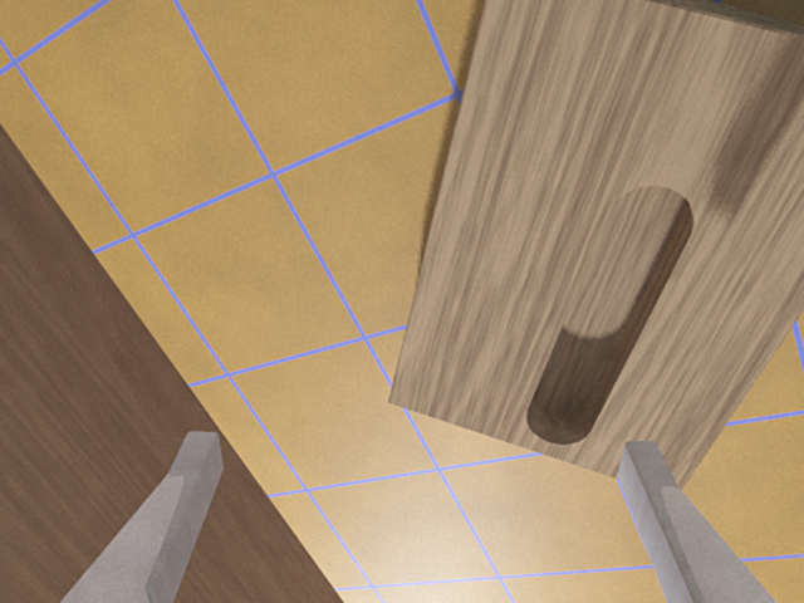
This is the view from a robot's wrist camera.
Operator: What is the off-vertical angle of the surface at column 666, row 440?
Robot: ~90°
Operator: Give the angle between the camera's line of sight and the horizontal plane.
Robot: ~55°
